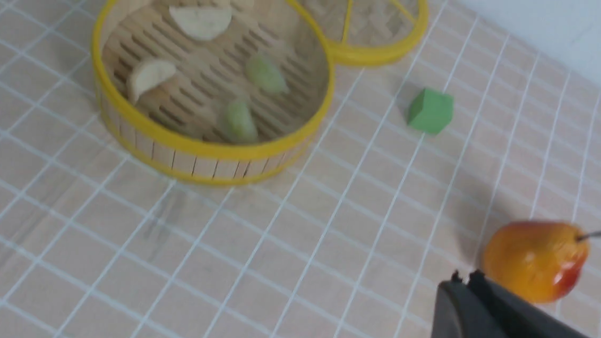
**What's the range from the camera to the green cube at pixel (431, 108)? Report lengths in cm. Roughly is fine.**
52

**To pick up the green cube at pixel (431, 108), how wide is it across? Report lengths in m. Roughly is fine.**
0.05

